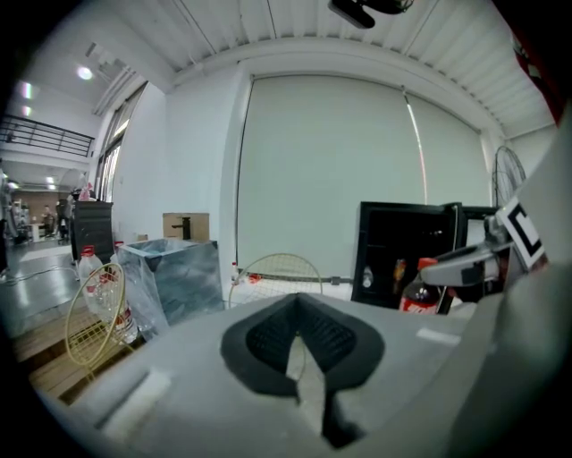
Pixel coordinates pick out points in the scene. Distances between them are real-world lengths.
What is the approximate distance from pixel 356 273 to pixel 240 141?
4.388 feet

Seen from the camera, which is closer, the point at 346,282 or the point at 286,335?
the point at 286,335

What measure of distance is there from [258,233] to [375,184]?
41.89 inches

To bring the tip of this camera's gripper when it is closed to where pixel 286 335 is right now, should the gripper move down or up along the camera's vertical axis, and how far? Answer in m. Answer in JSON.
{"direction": "down", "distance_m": 0.030}

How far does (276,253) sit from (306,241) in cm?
26.7

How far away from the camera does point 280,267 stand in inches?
44.60

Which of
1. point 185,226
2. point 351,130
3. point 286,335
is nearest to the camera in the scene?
point 286,335

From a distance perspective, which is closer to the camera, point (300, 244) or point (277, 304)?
point (277, 304)

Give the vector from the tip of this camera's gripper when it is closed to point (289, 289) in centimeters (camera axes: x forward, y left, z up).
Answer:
(91.0, 3.2, -45.1)

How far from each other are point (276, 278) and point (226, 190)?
0.850 meters

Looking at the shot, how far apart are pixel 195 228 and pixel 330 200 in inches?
41.71

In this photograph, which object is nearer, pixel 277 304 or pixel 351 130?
pixel 277 304

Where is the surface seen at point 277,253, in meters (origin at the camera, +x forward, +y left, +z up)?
(1.107, 0.121, -0.227)

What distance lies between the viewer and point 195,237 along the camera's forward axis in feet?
2.885

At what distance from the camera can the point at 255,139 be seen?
1066mm

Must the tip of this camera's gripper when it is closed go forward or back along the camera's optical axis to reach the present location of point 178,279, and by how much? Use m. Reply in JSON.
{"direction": "forward", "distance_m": 0.436}

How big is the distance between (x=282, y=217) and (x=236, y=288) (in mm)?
682

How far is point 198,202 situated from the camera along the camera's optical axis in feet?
3.014

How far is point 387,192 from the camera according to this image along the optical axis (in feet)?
3.211

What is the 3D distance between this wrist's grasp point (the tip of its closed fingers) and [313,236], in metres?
0.985

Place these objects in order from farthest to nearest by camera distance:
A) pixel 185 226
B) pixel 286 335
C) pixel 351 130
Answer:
pixel 351 130 → pixel 185 226 → pixel 286 335

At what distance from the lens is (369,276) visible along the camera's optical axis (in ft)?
1.827

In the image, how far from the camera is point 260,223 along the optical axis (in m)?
1.112

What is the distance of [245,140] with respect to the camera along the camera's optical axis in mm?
1077

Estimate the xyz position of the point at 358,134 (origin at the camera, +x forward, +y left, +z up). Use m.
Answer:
(0.964, -0.576, 0.794)

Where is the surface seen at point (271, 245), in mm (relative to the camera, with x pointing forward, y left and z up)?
(1118, 175, -161)

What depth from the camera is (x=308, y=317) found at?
0.089 metres
